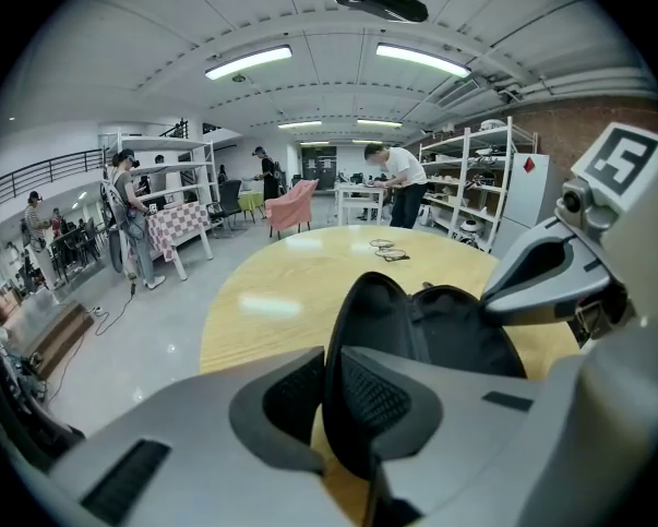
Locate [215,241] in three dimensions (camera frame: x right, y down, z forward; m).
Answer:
(-2.001, -0.394, 2.581)

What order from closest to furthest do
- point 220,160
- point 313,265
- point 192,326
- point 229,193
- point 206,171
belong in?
point 313,265, point 192,326, point 229,193, point 206,171, point 220,160

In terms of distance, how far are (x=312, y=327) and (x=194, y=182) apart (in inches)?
175.53

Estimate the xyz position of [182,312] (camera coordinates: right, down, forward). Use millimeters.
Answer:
(-1259, 415, 1116)

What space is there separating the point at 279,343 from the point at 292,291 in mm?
83

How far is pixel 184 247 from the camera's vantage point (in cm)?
240.9

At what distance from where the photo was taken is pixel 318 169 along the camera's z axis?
18.610 feet

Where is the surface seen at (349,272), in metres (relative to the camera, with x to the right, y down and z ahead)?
(0.034, 0.014, 0.271)

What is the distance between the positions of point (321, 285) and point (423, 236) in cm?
37.4

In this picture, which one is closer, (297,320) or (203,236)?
(297,320)

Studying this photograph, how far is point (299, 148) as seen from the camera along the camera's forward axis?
536.4cm

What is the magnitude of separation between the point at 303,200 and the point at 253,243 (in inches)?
40.42

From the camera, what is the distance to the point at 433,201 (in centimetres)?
353.5

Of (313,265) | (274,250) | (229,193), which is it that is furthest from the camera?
(229,193)

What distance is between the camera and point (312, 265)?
0.946 ft

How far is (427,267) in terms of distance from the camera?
0.924ft

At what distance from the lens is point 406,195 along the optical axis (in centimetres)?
178.7

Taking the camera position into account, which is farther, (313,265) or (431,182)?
(431,182)

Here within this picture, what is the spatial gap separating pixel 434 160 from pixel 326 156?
3755 millimetres

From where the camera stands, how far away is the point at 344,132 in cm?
509.1

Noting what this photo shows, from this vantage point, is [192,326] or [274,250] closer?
[274,250]

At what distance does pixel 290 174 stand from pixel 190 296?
18.306 ft

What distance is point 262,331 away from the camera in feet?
0.540
